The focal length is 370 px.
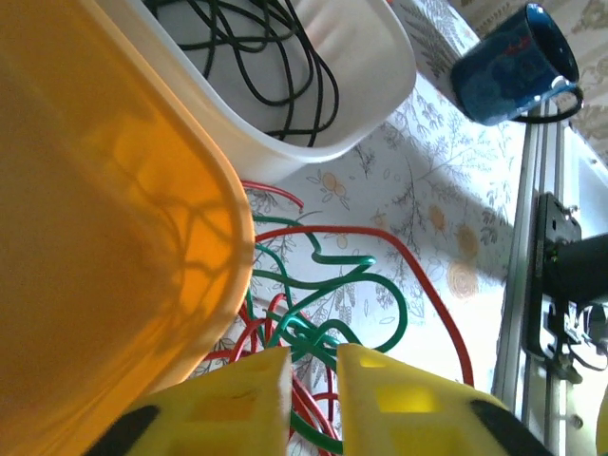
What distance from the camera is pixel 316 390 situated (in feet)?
0.645

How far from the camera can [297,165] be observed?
0.171 meters

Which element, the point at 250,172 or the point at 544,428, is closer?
the point at 250,172

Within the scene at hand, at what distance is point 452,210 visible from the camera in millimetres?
317

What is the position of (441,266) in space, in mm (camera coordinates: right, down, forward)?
(103, 29, 285)

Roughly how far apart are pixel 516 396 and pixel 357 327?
163 mm

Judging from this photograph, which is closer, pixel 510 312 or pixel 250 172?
pixel 250 172

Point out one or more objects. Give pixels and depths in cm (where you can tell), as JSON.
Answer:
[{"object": "white bin", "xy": [361, 57], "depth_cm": 25.4}, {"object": "black cable", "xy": [286, 66]}]

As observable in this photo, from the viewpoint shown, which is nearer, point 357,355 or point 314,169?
point 357,355

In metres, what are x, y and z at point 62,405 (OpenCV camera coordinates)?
(-0.091, 0.065, 0.135)

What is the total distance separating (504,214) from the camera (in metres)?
0.364

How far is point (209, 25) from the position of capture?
0.227 metres

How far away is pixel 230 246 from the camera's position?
13.2 centimetres

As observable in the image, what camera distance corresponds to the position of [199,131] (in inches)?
5.14

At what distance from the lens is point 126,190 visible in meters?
0.171

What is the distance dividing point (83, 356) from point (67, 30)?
12.3 centimetres

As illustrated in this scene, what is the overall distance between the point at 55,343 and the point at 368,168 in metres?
0.214

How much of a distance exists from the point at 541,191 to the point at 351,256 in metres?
0.319
